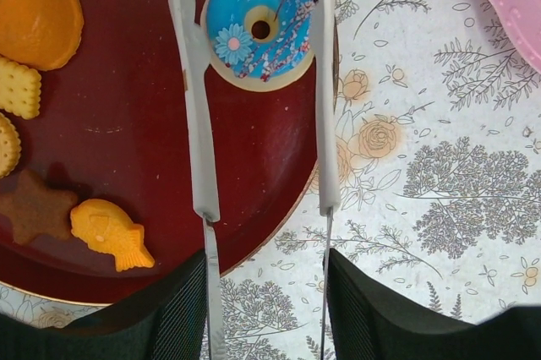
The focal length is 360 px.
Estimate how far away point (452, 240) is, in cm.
27.2
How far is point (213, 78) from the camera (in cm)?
23.6
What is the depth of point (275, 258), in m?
0.271
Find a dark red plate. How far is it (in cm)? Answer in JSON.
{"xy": [105, 141], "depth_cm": 24.4}
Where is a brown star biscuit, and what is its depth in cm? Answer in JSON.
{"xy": [37, 206], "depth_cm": 23.4}
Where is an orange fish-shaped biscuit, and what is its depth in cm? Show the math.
Position in the image: (105, 227)
Opposite edges: (78, 206), (152, 266)
Size in the image = sqrt((152 - 78)^2 + (266 - 206)^2) = 95 px
Physical size: about 6.3 cm
Depth = focal length * physical size / size in the image = 360 * 6.3 / 95 = 23.9 cm
